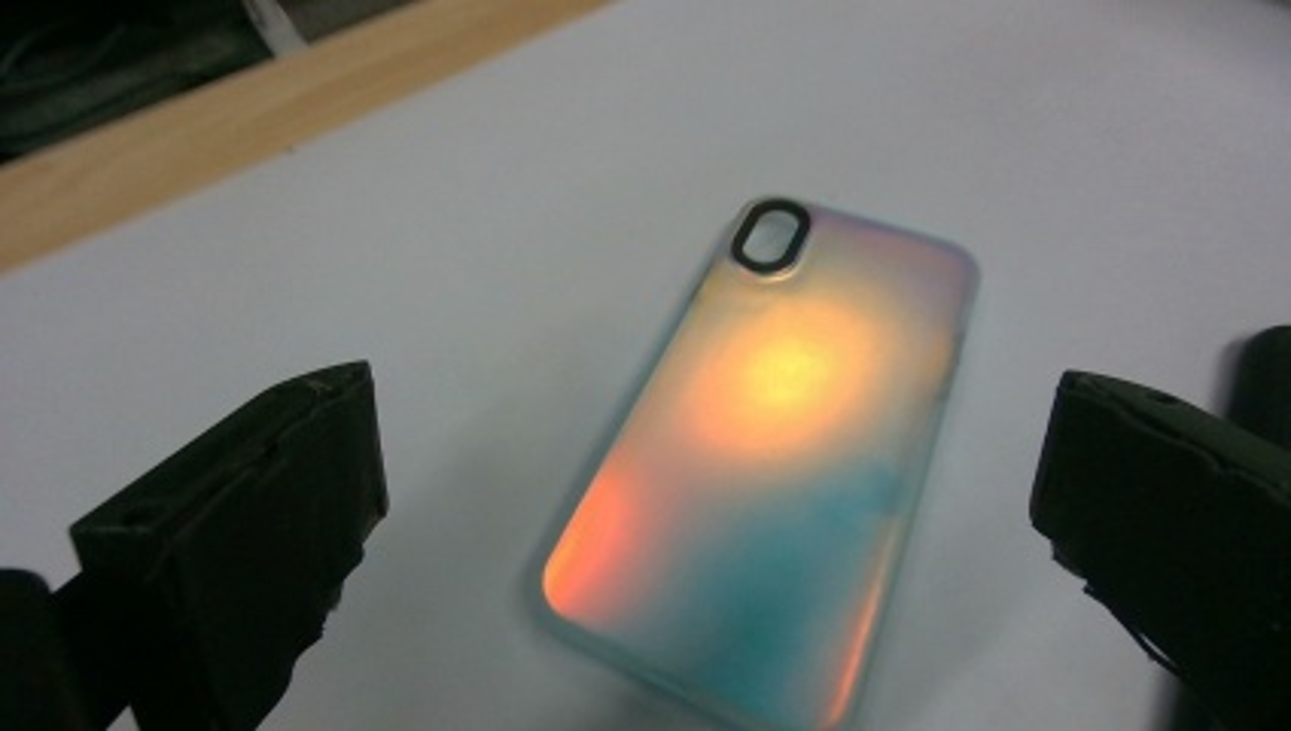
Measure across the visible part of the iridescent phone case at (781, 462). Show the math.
Real size ≈ 7.5 cm
Edge pixels: (627, 411), (910, 505)
Apparent size = √((910 − 627)² + (505 − 411)²) = 298 px
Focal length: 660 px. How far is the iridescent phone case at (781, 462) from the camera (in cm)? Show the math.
Depth = focal length × real size ÷ apparent size = 660 × 7.5 ÷ 298 = 16.6 cm
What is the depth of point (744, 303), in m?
0.196
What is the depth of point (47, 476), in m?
0.171
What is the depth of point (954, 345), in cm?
18.7
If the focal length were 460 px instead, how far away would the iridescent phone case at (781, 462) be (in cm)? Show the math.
Depth = focal length × real size ÷ apparent size = 460 × 7.5 ÷ 298 = 11.6 cm
